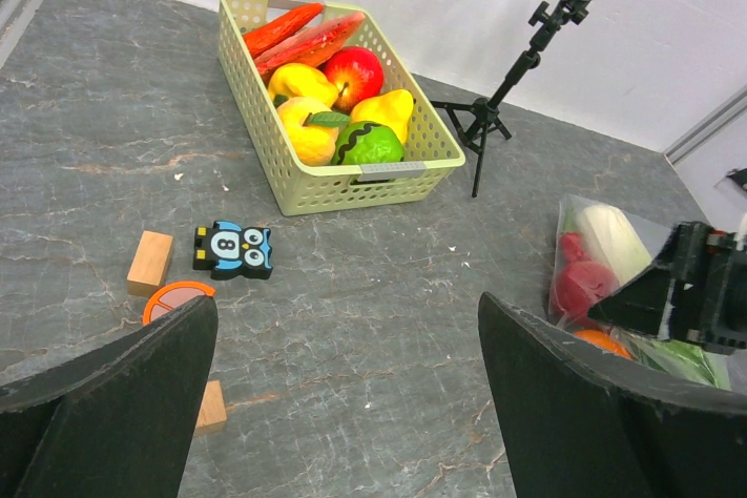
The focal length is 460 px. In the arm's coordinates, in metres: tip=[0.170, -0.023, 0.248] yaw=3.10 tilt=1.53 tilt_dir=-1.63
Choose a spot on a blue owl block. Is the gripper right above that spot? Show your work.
Blue owl block: pixel (231, 246)
Spot straight below the gripper: (234, 459)
Gap right in the image ≈ -0.030 m
Gap up in the image ≈ 0.174 m
Image right, in the arm's axes = (cos(yaw), sin(yaw)) = (cos(3.10), sin(3.10)) = (-0.999, 0.042)
Image up, in the arm's axes = (-sin(yaw), cos(yaw)) = (-0.042, -0.999)
Move = gap right * image right + gap up * image up = -0.030 * (-0.999, 0.042) + 0.174 * (-0.042, -0.999) = (0.023, -0.175) m
Goal = tip + move = (0.170, -0.023) + (0.023, -0.175) = (0.193, -0.198) m
Distance to move = sqrt(0.023^2 + (-0.175)^2) = 0.177 m
Lined up (within 0.02 m)? 0.177 >= 0.02, so no
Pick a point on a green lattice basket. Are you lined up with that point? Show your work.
Green lattice basket: pixel (343, 187)
Spot straight below the gripper: (234, 459)
Gap right in the image ≈ 0.066 m
Gap up in the image ≈ 0.253 m
Image right, in the arm's axes = (cos(yaw), sin(yaw)) = (cos(3.10), sin(3.10)) = (-0.999, 0.042)
Image up, in the arm's axes = (-sin(yaw), cos(yaw)) = (-0.042, -0.999)
Move = gap right * image right + gap up * image up = 0.066 * (-0.999, 0.042) + 0.253 * (-0.042, -0.999) = (-0.077, -0.250) m
Goal = tip + move = (0.170, -0.023) + (-0.077, -0.250) = (0.093, -0.273) m
Distance to move = sqrt((-0.077)^2 + (-0.250)^2) = 0.262 m
Lined up (within 0.02 m)? 0.262 >= 0.02, so no
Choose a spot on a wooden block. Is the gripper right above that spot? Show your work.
Wooden block: pixel (148, 271)
Spot straight below the gripper: (234, 459)
Gap right in the image ≈ -0.091 m
Gap up in the image ≈ 0.129 m
Image right, in the arm's axes = (cos(yaw), sin(yaw)) = (cos(3.10), sin(3.10)) = (-0.999, 0.042)
Image up, in the arm's axes = (-sin(yaw), cos(yaw)) = (-0.042, -0.999)
Move = gap right * image right + gap up * image up = -0.091 * (-0.999, 0.042) + 0.129 * (-0.042, -0.999) = (0.085, -0.133) m
Goal = tip + move = (0.170, -0.023) + (0.085, -0.133) = (0.255, -0.156) m
Distance to move = sqrt(0.085^2 + (-0.133)^2) = 0.158 m
Lined up (within 0.02 m)? 0.158 >= 0.02, so no
